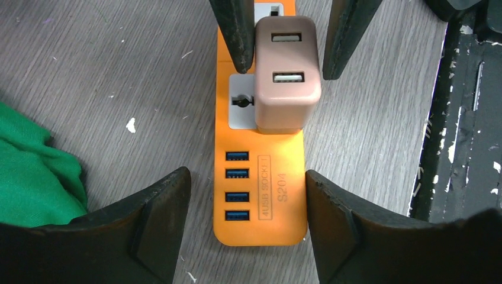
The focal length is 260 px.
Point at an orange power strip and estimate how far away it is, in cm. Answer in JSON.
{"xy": [260, 196], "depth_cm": 12.9}
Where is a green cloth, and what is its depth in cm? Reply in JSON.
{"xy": [42, 192], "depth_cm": 13.1}
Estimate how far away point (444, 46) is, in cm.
18.6
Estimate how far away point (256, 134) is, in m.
0.137
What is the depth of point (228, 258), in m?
0.154
